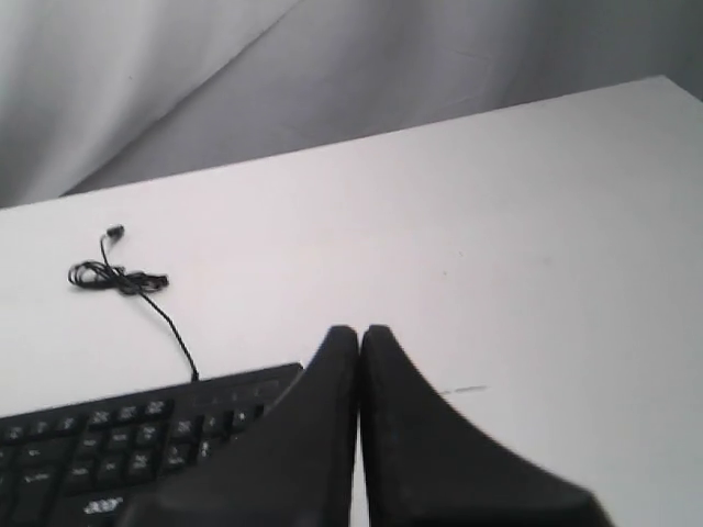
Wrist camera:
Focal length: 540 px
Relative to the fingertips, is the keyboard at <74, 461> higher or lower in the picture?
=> lower
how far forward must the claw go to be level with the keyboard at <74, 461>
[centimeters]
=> roughly 16.8 centimeters
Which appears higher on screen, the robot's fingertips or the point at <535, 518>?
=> the robot's fingertips
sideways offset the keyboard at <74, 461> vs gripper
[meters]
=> left 0.169 meters
